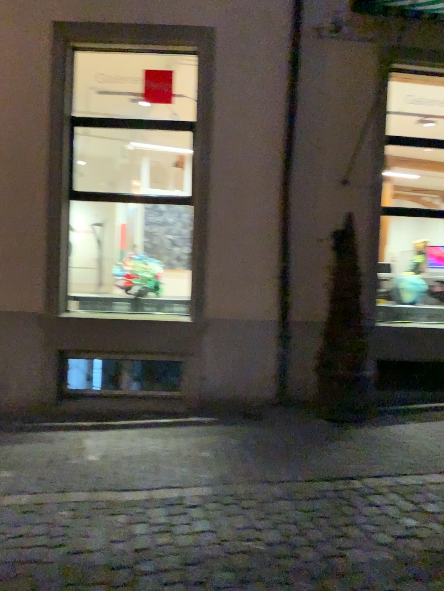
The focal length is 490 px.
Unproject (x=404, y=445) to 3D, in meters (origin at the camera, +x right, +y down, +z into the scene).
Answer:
(1.62, 1.39, 4.34)

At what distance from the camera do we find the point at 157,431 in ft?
16.0

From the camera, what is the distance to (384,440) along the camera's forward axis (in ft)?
14.7

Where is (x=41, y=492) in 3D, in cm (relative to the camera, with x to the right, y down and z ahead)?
(-131, 148, 358)

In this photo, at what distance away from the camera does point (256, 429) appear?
4.87 meters

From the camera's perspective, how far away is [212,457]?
4.22 metres

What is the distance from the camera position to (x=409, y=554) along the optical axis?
2656 mm

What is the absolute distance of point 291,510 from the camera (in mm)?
3232

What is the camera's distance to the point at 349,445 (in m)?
4.40

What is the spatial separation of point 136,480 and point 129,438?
3.20 feet

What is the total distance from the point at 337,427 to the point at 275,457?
3.22ft

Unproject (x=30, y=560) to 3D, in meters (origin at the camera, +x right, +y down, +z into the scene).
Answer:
(-1.03, 1.47, 2.65)

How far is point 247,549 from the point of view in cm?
273

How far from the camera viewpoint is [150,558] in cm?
264
